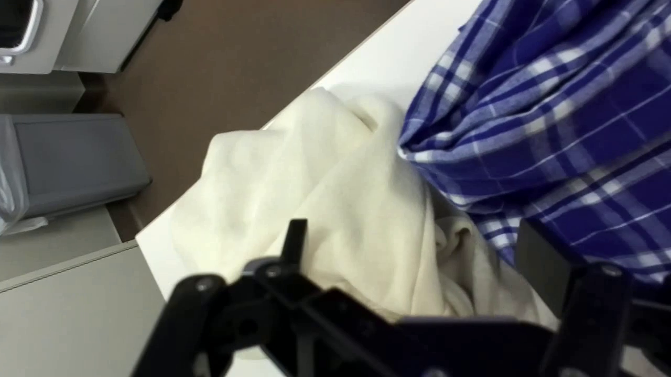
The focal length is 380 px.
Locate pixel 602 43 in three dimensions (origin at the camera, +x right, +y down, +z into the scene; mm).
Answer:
(131, -73, 192)

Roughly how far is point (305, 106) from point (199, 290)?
0.906 ft

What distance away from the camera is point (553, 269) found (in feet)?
0.430

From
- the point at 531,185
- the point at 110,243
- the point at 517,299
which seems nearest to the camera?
the point at 531,185

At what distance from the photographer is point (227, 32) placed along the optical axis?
175.3cm

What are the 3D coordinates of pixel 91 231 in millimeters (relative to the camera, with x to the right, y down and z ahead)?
(-1596, 270, 2487)

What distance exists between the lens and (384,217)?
270mm

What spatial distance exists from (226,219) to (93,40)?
2190 millimetres

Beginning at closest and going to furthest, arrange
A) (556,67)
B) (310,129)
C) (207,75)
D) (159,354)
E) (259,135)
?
(159,354), (556,67), (310,129), (259,135), (207,75)

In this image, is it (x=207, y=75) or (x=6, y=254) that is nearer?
(x=207, y=75)

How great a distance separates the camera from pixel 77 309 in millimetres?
2167

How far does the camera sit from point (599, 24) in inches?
7.77

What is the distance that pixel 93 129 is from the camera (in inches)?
90.78

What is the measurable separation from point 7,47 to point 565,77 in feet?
7.574

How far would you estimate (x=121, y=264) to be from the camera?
2.427 m

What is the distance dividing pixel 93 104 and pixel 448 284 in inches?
113.98

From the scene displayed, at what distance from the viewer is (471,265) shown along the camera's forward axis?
312 mm

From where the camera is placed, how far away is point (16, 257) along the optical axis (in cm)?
214.5

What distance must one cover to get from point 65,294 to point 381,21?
2209 mm

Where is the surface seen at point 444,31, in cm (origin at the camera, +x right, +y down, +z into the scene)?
(9.0, -13.4, 32.6)

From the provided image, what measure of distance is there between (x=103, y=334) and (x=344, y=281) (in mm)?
2464

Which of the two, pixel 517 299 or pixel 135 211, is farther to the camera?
pixel 135 211

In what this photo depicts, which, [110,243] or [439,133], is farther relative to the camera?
[110,243]
